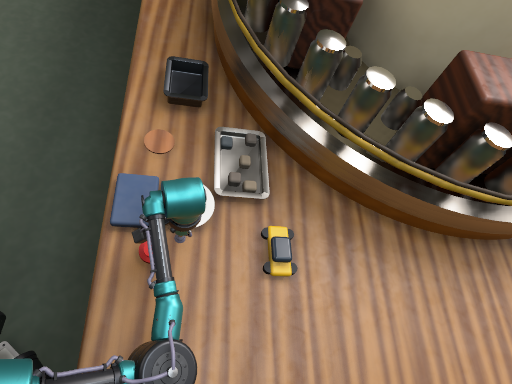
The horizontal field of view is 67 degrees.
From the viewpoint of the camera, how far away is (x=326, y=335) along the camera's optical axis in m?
0.881

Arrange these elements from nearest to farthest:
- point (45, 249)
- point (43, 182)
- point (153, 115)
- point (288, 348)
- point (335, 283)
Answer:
point (288, 348) < point (335, 283) < point (153, 115) < point (45, 249) < point (43, 182)

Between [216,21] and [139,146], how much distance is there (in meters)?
0.480

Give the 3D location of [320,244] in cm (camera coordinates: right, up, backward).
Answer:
(16.6, -13.5, -99.9)

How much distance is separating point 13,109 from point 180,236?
1465 mm

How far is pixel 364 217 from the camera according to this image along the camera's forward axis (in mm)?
1076

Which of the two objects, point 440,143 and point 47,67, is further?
point 47,67

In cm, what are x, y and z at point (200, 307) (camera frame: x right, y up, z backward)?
(-12.1, -25.2, -84.8)

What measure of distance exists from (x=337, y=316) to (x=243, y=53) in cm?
75.2

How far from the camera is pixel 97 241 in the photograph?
159.8 centimetres

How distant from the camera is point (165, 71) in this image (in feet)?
3.683

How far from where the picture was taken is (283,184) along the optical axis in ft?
3.510

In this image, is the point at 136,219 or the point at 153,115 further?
the point at 153,115

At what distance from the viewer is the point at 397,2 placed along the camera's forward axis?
45.53 inches

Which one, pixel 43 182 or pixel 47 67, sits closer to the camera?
pixel 43 182

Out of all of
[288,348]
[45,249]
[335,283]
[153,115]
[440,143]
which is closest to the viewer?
[288,348]

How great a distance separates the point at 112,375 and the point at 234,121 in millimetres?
768

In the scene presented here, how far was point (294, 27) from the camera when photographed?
3.299 feet

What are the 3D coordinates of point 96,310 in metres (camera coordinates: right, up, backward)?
(-0.327, -0.243, -0.797)

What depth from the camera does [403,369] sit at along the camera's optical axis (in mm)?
882

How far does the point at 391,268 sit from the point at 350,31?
84.5 centimetres

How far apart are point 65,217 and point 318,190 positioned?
1.110m

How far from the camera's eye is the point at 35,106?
186.1 centimetres
